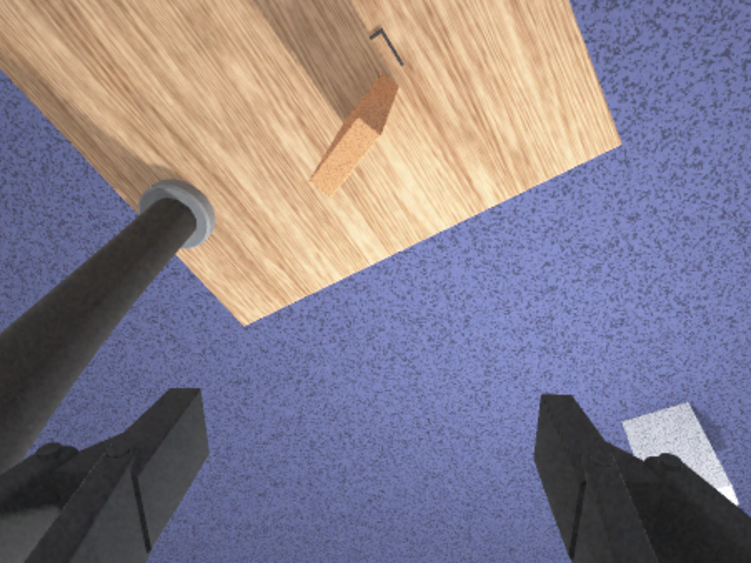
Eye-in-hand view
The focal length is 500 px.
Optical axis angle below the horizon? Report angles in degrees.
55 deg
